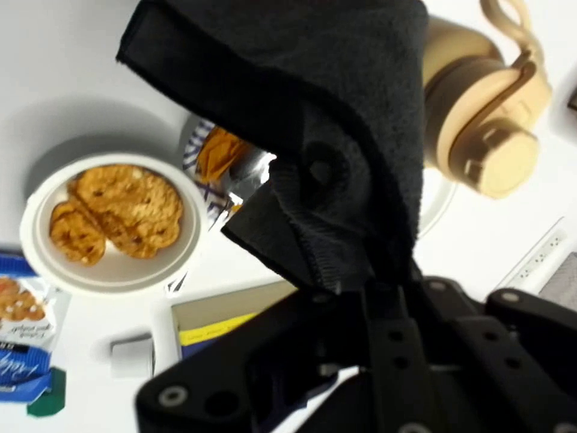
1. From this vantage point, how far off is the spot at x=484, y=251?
approx. 73.0 centimeters
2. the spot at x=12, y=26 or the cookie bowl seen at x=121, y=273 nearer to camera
the spot at x=12, y=26
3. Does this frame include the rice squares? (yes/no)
no
